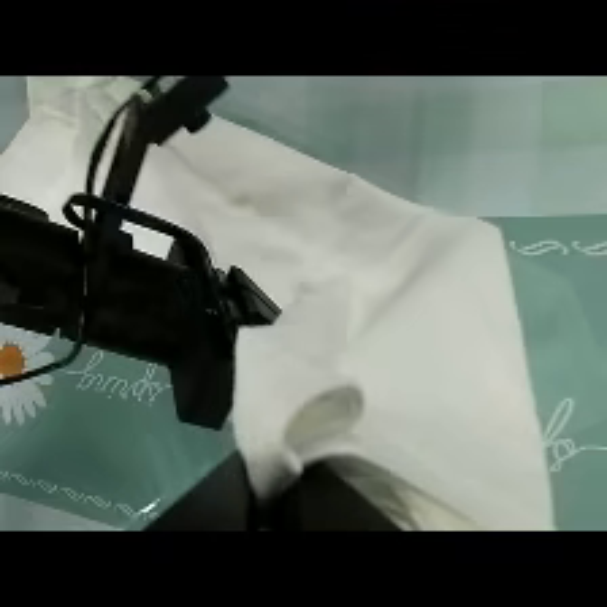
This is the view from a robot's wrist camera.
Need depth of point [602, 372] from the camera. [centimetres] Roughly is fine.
36 cm.
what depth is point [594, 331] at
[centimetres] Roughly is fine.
36 cm.
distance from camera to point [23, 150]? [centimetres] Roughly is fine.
60 cm.
